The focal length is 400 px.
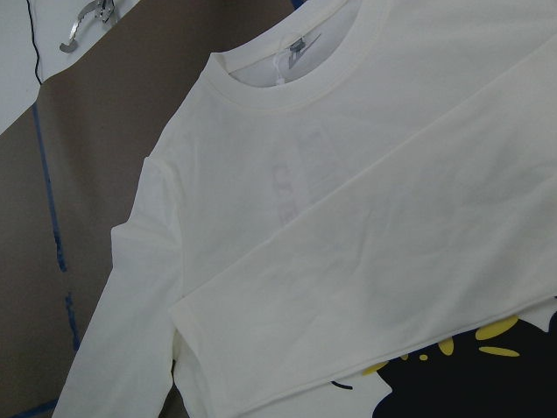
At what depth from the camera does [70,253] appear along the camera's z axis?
1.647 feet

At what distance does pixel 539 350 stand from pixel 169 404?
0.323 meters

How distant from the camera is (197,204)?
40.6cm

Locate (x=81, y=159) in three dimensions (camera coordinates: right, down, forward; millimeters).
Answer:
(-248, -63, 511)

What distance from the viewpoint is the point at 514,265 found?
0.860 ft

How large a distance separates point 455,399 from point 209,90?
1.132 feet

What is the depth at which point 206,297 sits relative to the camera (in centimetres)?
38.7

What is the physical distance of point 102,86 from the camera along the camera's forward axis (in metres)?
0.506

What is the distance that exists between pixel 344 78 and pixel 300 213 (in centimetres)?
12.0

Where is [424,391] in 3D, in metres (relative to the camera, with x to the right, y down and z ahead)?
(0.103, 0.128, 0.285)

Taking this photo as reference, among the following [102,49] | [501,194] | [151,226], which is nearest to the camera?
[501,194]

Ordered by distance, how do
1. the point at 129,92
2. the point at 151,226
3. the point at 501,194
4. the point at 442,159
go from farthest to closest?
1. the point at 129,92
2. the point at 151,226
3. the point at 442,159
4. the point at 501,194

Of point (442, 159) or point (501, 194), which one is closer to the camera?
point (501, 194)

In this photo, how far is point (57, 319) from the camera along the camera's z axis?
0.502 metres

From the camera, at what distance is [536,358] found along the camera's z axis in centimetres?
25.4

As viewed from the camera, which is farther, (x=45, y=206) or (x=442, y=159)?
(x=45, y=206)

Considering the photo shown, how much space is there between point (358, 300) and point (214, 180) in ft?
0.596

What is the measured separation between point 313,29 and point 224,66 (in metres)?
0.099

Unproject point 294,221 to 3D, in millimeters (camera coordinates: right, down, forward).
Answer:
(14, 11, 350)

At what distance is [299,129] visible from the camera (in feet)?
1.173

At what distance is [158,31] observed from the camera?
46.4 cm

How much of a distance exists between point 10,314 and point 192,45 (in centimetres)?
43.7

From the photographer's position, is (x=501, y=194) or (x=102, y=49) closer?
(x=501, y=194)
